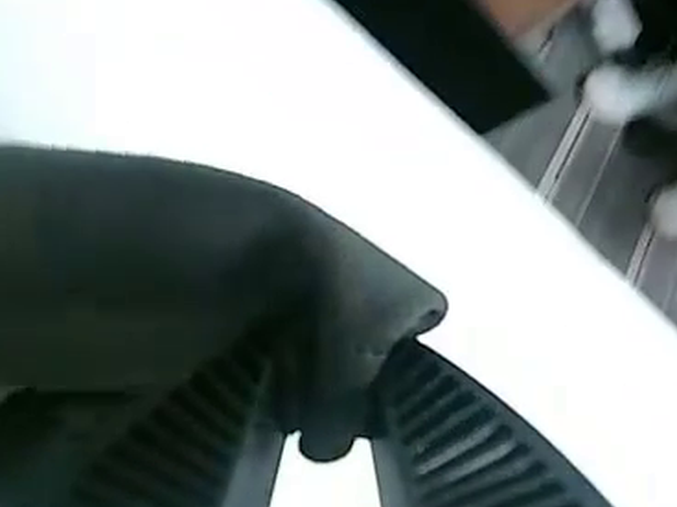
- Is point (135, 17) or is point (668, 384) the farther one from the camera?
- Of the pair point (135, 17) and point (668, 384), the one farther out is point (668, 384).
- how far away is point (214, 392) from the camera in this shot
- The photo places point (214, 392) at a depth of 11.3 centimetres.
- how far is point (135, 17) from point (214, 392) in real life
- A straight line from point (214, 392) to point (135, 17) would be 26.8 centimetres long.
